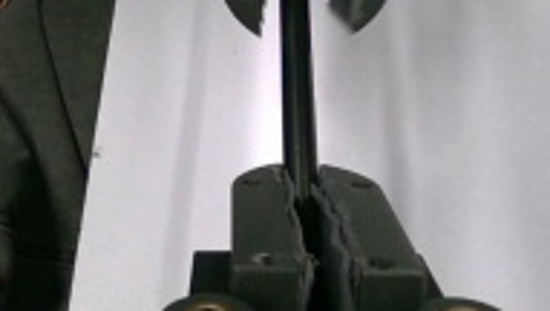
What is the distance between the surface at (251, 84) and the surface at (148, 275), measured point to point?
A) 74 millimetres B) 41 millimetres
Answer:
A)
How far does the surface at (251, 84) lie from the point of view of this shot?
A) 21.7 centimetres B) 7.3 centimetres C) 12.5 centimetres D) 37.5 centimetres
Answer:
A)
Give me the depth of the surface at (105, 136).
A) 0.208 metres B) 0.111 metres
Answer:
A)
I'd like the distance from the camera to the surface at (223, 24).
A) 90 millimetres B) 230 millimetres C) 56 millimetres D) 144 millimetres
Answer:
B)
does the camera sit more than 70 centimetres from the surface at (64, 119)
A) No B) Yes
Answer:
A)
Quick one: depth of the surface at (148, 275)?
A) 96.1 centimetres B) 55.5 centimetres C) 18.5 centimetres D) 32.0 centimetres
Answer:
C)
